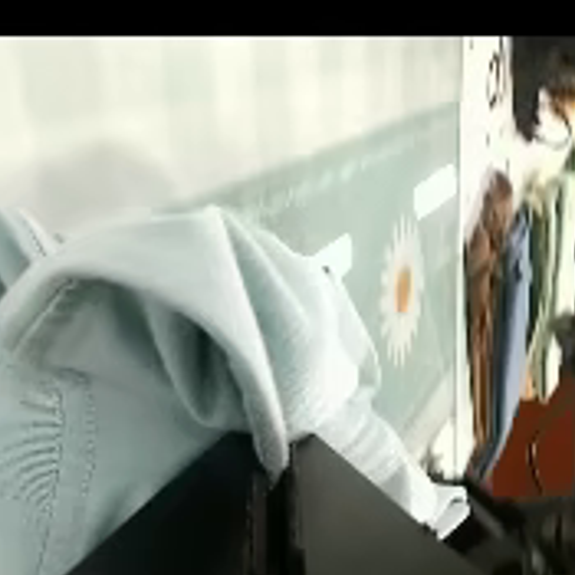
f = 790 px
(1) For the spot at pixel (320, 198) and the spot at pixel (175, 169), how much farther from the camera is the first? Give it in centimetres. Reply in plain English.
Solution: From the viewpoint, the spot at pixel (320, 198) is farther than the spot at pixel (175, 169) by approximately 14.4 cm.
(2) For the spot at pixel (435, 225) and the spot at pixel (77, 192), how much farther from the camera is the first? Give it in centimetres. Reply in plain English.
Solution: From the viewpoint, the spot at pixel (435, 225) is farther than the spot at pixel (77, 192) by approximately 42.1 cm.
(3) For the spot at pixel (484, 432) and the spot at pixel (251, 116), how much farther from the camera is the first? Give it in centimetres. Reply in plain English.
Solution: From the viewpoint, the spot at pixel (484, 432) is farther than the spot at pixel (251, 116) by approximately 51.2 cm.
(4) Give me the depth of the spot at pixel (182, 185). Give it in centimetres. Reply in plain English.
Solution: From where the picture was taken, the spot at pixel (182, 185) is about 35.1 cm away.
(5) Give an estimate of the distance between the spot at pixel (175, 169) and the spot at pixel (320, 198). Give it in centimetres. Reply in plain English.
Solution: From the spot at pixel (175, 169) to the spot at pixel (320, 198) it is 15.9 cm.
